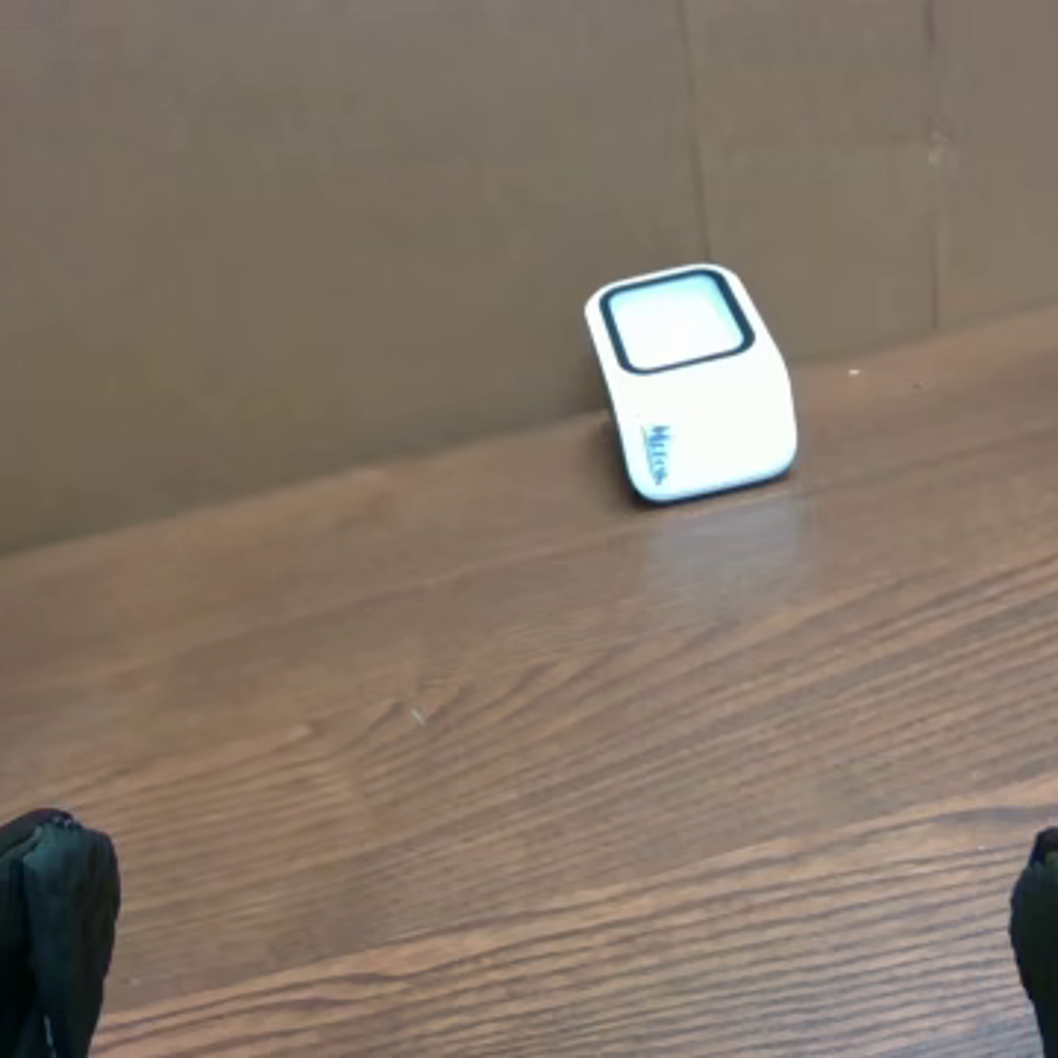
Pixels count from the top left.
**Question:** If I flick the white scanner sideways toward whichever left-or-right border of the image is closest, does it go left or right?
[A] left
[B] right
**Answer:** [B] right

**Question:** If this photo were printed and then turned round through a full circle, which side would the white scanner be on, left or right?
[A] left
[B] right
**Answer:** [B] right

